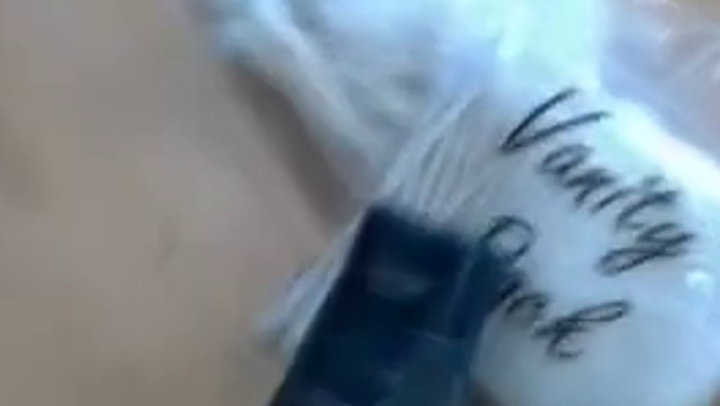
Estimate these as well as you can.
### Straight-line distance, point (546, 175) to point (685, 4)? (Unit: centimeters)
about 8 cm

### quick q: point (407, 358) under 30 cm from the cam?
yep

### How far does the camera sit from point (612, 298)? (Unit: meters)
about 0.16 m

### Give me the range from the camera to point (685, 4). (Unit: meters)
about 0.22 m

